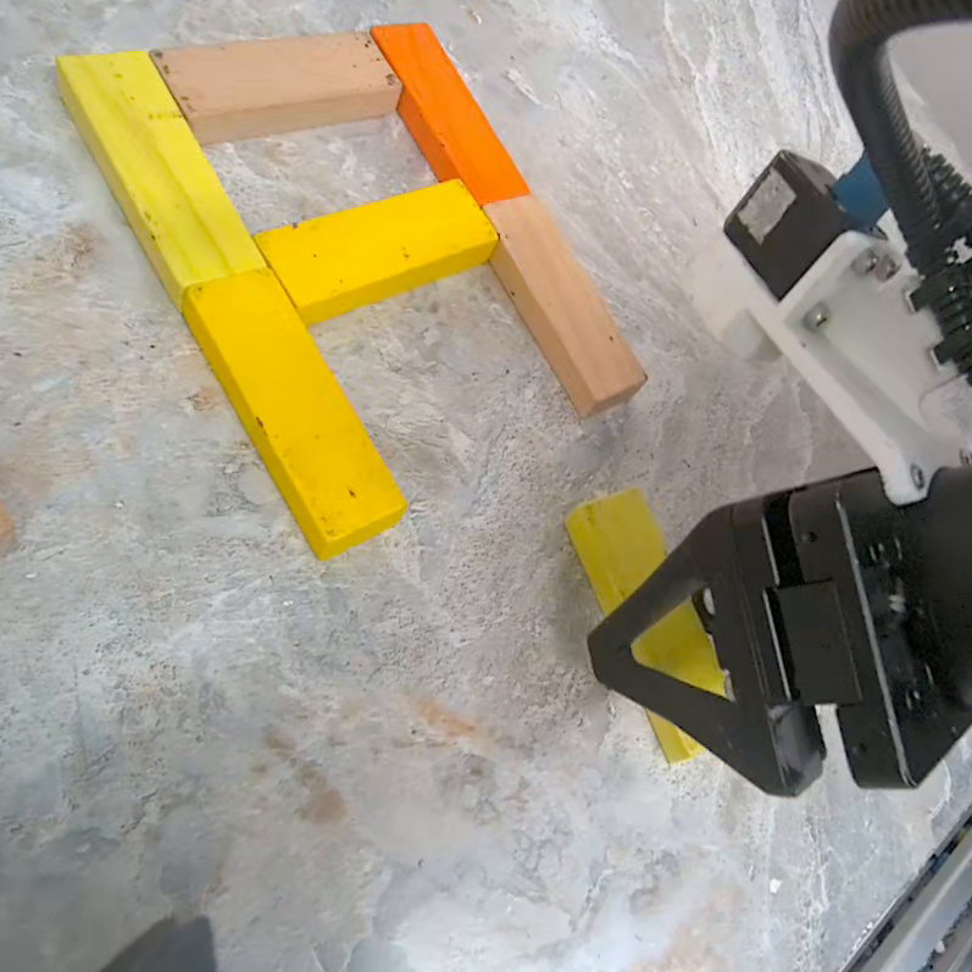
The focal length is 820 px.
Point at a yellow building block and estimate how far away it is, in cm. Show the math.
Pixel: (384, 248)
Edges: (365, 205), (396, 294)
Size in pixels = sqrt((396 - 365)^2 + (294 - 205)^2) = 94 px
Physical size: about 3.3 cm
Distance from the camera = focal length * physical size / size in pixels = 820 * 3.3 / 94 = 28.8 cm
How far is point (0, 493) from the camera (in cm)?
22.2
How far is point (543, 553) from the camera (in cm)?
28.9
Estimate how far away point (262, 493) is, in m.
0.25
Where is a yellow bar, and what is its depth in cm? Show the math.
Pixel: (116, 95)
Edges: (95, 56), (217, 279)
Size in pixels = sqrt((217 - 95)^2 + (279 - 56)^2) = 254 px
Physical size: about 8.6 cm
Distance from the camera = focal length * physical size / size in pixels = 820 * 8.6 / 254 = 27.8 cm
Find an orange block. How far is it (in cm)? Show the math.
Pixel: (449, 126)
Edges: (387, 25), (494, 201)
Size in pixels = sqrt((494 - 387)^2 + (201 - 25)^2) = 206 px
Physical size: about 8.7 cm
Distance from the camera = focal length * physical size / size in pixels = 820 * 8.7 / 206 = 34.6 cm
